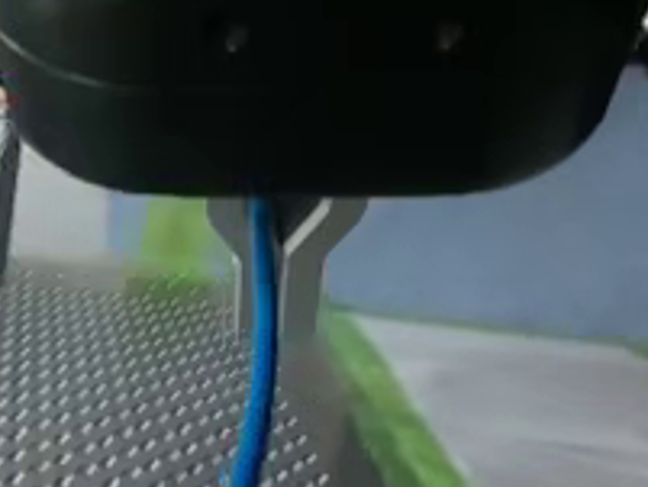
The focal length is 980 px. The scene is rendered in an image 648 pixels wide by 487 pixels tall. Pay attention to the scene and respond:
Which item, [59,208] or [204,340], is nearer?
[204,340]

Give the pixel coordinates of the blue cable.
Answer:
(236, 482)

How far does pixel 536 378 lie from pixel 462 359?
5.1 cm

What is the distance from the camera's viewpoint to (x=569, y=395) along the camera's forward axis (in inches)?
26.64

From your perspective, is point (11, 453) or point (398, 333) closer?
point (11, 453)

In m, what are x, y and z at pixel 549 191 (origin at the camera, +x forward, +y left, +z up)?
(1.053, -0.230, 0.052)

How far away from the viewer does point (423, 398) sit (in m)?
0.594

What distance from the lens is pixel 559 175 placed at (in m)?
1.074

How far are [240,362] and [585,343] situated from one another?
0.346 metres

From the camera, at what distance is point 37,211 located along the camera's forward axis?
38.36 inches

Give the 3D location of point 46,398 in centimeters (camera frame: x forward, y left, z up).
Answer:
(47.1, 13.7, -7.7)

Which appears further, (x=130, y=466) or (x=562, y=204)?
(x=562, y=204)

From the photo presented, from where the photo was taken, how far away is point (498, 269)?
0.953 meters

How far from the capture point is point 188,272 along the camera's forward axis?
73.0 centimetres

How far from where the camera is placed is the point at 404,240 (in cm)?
96.7

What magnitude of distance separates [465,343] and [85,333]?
0.959 ft

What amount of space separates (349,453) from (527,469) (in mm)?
104

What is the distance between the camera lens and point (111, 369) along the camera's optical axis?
527 millimetres
